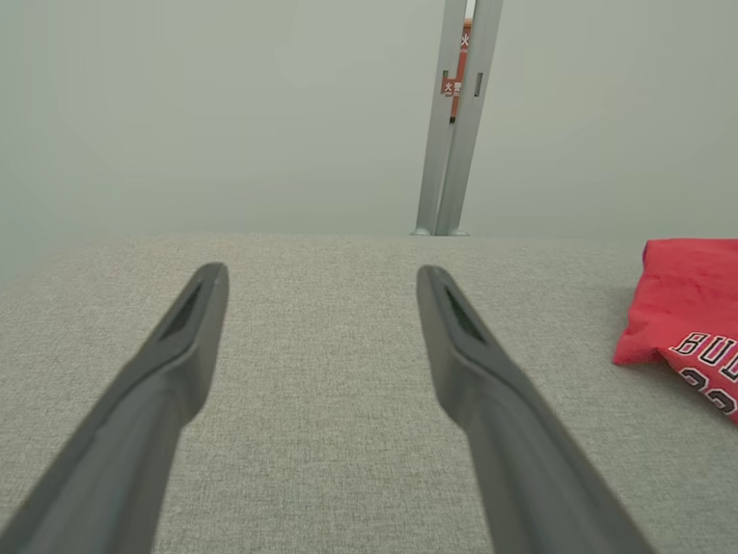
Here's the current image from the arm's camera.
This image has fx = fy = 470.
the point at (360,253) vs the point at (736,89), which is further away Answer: The point at (736,89)
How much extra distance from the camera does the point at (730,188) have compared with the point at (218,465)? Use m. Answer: 0.621 meters
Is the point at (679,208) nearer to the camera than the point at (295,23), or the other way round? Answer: The point at (295,23)
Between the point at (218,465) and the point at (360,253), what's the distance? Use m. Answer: 0.260 meters
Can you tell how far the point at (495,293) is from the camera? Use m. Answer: 0.408 meters
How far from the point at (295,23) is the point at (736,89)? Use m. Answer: 0.692 meters
